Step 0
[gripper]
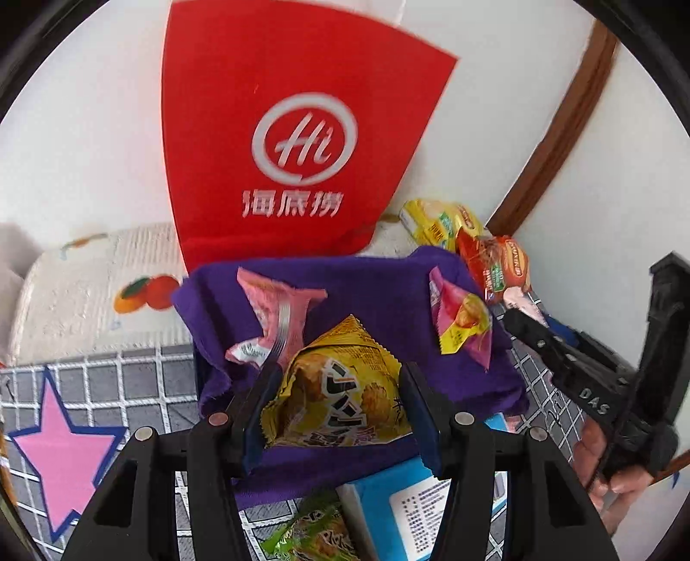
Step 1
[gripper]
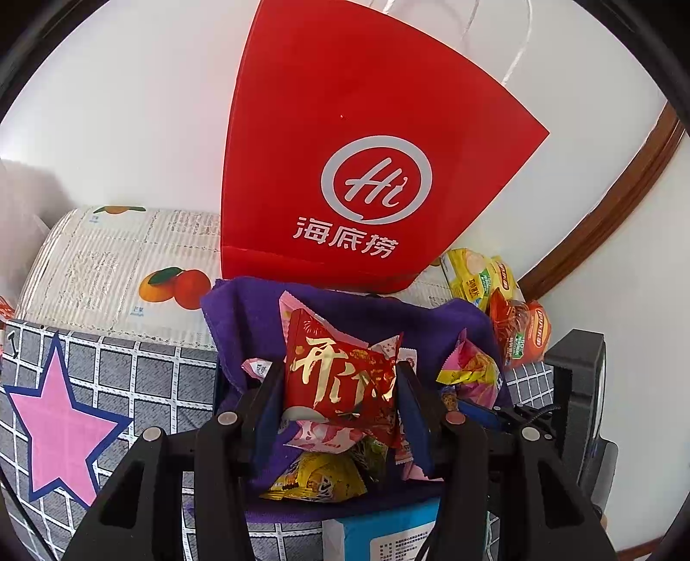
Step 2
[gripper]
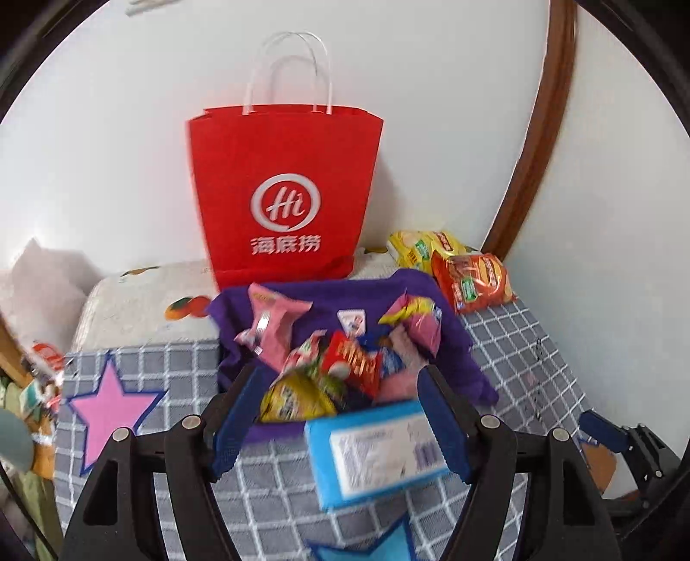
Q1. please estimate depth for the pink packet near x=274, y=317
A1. 0.302 metres

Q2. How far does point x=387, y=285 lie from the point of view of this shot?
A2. 0.422 metres

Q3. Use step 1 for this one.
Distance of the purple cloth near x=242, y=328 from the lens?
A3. 0.221 metres

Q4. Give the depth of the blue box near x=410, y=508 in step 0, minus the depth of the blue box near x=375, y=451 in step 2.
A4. -0.081 metres

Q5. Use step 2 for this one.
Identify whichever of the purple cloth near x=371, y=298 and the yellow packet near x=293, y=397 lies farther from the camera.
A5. the purple cloth

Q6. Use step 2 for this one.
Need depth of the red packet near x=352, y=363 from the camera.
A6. 0.272 metres

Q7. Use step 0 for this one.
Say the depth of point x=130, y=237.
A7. 0.263 metres

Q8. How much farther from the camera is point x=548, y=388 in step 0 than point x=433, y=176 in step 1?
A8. 0.127 metres

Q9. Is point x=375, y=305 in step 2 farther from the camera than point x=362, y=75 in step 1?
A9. yes

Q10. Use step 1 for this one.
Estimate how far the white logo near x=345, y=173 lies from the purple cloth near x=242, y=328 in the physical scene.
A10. 0.154 metres

